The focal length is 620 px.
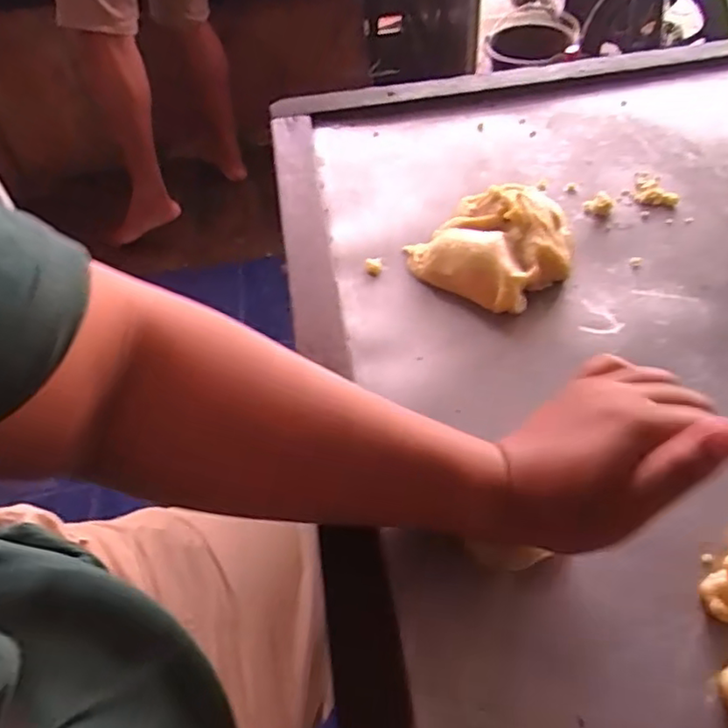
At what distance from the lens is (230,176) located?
1782 millimetres

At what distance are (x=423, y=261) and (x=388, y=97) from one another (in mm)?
272

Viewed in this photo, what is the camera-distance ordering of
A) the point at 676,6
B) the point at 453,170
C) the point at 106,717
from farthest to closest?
the point at 676,6 > the point at 453,170 > the point at 106,717

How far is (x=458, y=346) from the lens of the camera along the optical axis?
1.463 ft

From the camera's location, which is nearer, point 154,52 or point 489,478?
point 489,478

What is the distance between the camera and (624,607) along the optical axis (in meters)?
0.328

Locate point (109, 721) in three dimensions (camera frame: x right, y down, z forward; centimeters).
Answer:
(-9.7, 13.7, 23.9)

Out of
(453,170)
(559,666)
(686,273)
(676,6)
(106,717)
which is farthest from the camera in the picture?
(676,6)

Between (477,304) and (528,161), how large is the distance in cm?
20.4

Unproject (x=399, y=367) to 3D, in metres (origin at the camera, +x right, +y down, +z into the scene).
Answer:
(0.025, 0.003, 0.445)

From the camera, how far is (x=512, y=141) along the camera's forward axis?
61.4 centimetres

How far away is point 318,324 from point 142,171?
1348 millimetres

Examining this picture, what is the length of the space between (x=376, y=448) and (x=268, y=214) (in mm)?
1618

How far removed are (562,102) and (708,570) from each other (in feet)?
1.628

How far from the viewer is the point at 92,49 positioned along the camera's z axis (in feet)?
4.462

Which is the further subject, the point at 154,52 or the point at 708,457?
the point at 154,52

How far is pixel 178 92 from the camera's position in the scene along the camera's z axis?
1.644 m

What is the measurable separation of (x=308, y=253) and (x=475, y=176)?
0.596ft

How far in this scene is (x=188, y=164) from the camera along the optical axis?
179.2 cm

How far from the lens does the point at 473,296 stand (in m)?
0.471

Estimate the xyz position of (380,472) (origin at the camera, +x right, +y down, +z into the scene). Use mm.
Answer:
(8, 55, 312)

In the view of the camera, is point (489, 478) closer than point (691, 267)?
Yes

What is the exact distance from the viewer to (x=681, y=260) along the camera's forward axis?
1.632 feet
